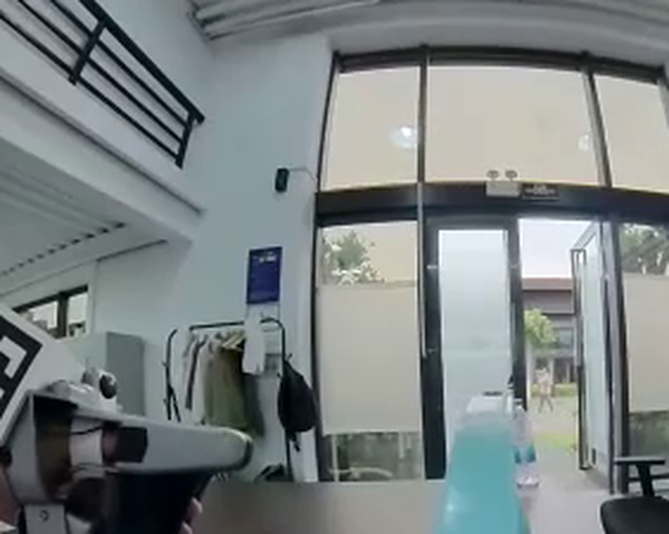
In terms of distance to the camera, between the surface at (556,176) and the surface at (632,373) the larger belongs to the surface at (556,176).
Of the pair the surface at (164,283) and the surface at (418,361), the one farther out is the surface at (164,283).
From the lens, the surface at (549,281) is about two hundred eighty centimetres away.
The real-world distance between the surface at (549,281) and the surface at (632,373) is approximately one hundred eleven centimetres.
